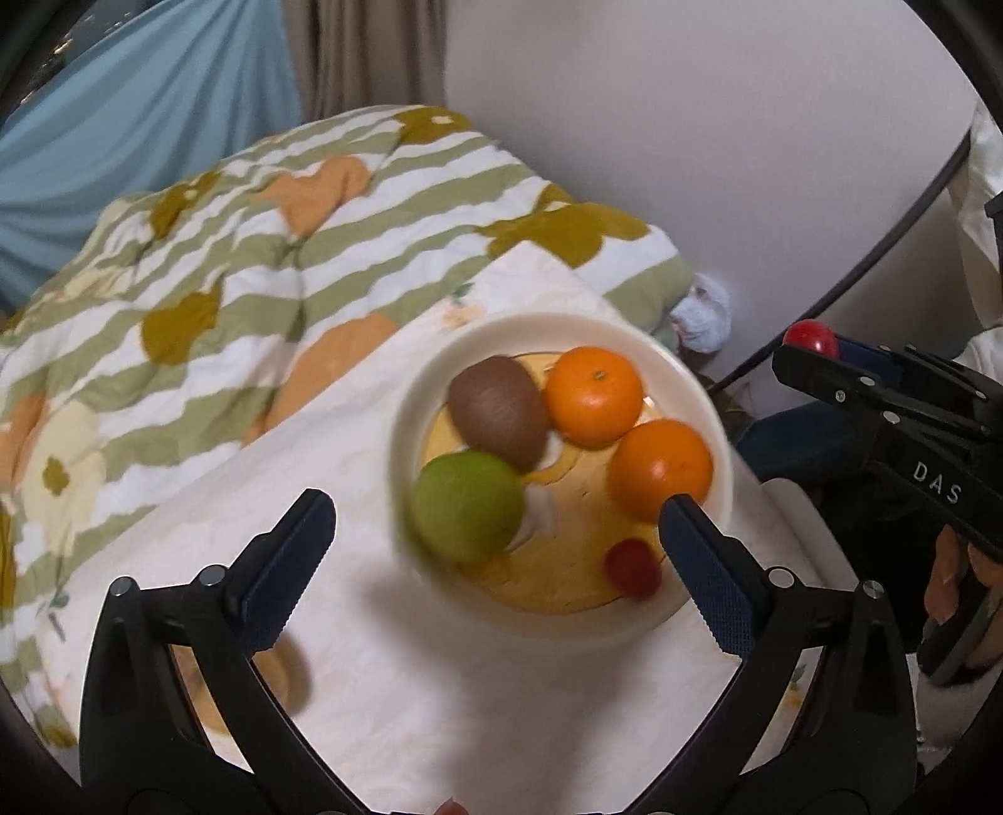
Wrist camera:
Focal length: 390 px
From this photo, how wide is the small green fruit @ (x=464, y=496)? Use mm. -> 52 mm
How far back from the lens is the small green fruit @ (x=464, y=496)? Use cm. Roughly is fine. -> 16 cm
